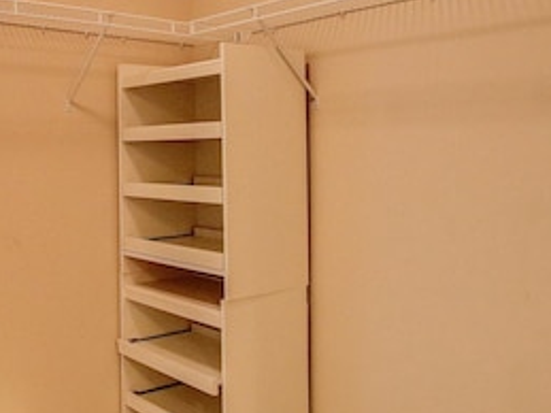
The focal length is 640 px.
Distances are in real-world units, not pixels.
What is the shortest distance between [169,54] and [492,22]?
48.8 inches

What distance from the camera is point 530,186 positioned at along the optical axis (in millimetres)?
1877

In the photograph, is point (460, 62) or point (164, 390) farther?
point (164, 390)

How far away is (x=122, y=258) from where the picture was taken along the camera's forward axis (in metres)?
2.46

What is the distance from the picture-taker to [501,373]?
1973 mm

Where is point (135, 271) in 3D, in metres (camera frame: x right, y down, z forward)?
(-0.55, 0.25, 2.48)

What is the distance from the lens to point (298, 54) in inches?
88.9

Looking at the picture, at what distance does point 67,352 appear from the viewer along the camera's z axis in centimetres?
234

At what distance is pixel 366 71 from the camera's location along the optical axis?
2.16 meters

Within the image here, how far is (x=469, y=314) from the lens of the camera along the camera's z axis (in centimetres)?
201

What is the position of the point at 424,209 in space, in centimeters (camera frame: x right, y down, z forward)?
(41, 0, 208)

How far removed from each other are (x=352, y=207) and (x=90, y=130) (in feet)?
3.20

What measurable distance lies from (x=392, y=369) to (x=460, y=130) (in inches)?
29.9

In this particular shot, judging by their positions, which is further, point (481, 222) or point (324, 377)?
point (324, 377)

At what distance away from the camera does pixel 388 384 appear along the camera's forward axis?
2.20 meters

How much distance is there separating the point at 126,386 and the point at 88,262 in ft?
1.67

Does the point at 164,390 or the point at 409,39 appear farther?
the point at 164,390

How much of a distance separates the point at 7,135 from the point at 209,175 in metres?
0.84

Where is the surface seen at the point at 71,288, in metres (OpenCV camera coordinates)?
(-0.76, 0.31, 2.34)

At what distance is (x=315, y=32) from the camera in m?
2.28

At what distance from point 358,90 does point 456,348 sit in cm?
81
